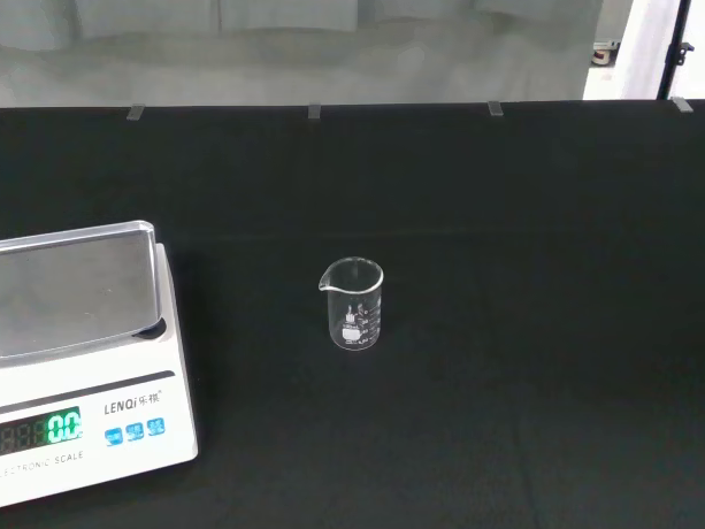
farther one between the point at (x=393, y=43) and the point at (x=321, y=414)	point at (x=393, y=43)
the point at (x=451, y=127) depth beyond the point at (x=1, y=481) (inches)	18
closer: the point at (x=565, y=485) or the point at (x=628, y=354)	point at (x=565, y=485)
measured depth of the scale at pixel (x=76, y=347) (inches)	23
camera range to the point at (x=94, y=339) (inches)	23
